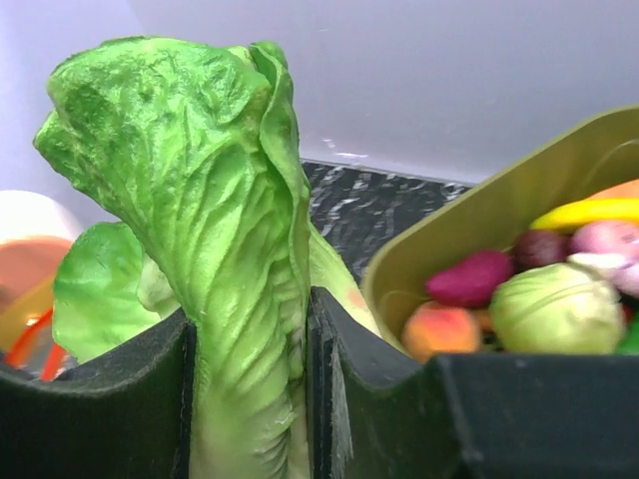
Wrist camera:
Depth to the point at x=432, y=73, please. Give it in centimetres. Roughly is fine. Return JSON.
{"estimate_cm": 61}
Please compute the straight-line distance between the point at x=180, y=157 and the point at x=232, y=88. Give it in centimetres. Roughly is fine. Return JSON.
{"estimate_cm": 2}
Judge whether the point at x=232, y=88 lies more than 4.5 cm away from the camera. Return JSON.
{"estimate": true}
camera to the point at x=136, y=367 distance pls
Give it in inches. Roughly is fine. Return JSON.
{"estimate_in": 3}
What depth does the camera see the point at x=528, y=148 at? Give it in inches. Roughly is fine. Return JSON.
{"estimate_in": 24}
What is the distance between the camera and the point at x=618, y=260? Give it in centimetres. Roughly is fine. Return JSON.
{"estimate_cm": 39}
